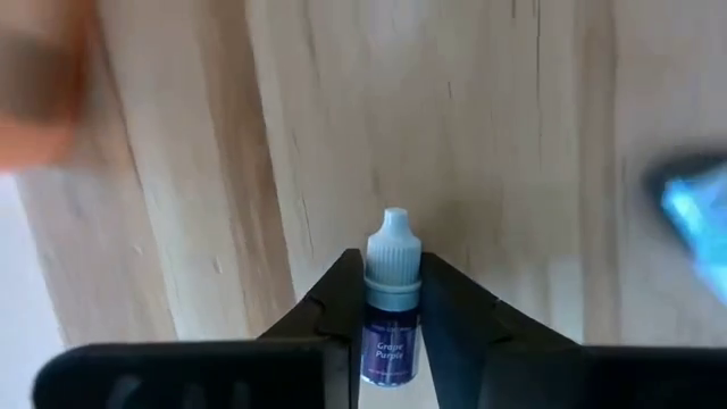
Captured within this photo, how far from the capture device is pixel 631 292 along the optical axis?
10.7 cm

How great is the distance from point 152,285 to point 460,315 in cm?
10.8

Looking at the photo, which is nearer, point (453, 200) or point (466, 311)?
point (466, 311)

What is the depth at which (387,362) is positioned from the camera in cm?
9.1

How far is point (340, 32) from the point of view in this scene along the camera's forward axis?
10.3 cm

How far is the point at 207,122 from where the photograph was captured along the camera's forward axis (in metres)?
0.113

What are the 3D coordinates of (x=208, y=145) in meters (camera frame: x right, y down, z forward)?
(-0.049, -0.019, 0.114)

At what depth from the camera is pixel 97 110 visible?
0.117 metres

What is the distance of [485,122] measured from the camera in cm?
10.2

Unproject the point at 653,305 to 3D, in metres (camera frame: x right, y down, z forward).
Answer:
(0.085, 0.029, 0.107)

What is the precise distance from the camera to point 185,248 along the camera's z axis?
0.399ft

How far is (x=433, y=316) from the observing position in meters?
0.084

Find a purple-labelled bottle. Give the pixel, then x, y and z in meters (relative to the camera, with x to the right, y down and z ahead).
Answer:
(390, 324), at (0.006, 0.028, 0.090)

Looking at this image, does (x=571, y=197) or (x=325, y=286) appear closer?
(x=325, y=286)

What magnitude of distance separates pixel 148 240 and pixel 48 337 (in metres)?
0.062

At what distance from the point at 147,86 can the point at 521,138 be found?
113mm

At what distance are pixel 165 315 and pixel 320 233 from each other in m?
0.065

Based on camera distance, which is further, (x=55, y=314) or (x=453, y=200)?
(x=55, y=314)

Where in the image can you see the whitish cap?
(393,241)
